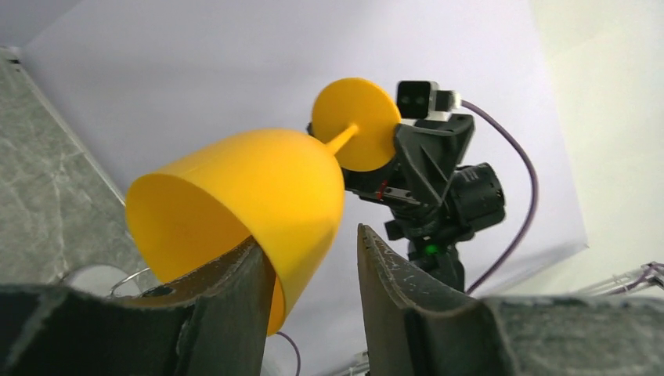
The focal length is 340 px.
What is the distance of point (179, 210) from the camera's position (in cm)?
16.0

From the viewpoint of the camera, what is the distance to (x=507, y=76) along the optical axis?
0.625 meters

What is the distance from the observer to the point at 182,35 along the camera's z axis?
62.4 centimetres

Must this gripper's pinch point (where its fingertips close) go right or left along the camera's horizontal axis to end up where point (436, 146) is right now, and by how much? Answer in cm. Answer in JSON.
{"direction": "right", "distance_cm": 9.5}

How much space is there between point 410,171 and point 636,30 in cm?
68.0

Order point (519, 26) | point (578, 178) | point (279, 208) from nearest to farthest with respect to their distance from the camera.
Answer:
point (279, 208)
point (519, 26)
point (578, 178)

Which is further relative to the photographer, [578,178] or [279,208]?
[578,178]

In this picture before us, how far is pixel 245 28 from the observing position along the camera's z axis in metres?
0.614

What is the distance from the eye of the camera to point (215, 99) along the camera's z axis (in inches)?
26.05

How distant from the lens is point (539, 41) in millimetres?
604

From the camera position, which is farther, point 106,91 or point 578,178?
point 578,178

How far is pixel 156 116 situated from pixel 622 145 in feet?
3.142

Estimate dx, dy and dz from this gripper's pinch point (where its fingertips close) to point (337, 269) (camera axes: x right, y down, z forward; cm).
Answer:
(2.0, 16.8, 63.8)

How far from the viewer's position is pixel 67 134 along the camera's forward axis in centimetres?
64.4

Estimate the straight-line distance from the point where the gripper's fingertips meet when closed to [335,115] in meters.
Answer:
0.131

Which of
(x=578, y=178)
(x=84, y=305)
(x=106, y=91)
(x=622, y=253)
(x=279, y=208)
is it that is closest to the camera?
(x=84, y=305)

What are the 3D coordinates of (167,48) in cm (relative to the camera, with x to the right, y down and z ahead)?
(-30.8, -26.8, 63.2)

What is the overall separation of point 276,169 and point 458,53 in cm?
59.1

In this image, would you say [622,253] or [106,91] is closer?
[106,91]

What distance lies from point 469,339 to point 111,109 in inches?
31.97

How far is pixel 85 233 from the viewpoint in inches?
23.04

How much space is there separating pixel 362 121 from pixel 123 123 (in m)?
0.635

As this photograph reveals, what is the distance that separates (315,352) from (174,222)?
0.834 m

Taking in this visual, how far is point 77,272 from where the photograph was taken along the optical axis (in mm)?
540

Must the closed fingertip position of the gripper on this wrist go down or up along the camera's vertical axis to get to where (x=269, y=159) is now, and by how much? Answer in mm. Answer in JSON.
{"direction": "up", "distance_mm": 30}

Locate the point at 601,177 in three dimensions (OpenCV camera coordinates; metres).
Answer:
(0.580, -0.027, 0.716)

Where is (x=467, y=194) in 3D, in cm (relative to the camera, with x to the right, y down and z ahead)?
(14.9, 0.5, 36.9)
